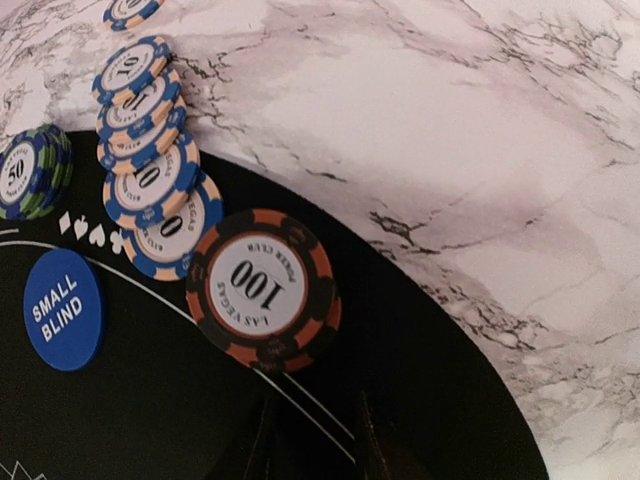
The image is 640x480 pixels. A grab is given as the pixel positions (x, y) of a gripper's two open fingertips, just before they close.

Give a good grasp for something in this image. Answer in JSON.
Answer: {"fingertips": [[267, 399], [280, 188]]}

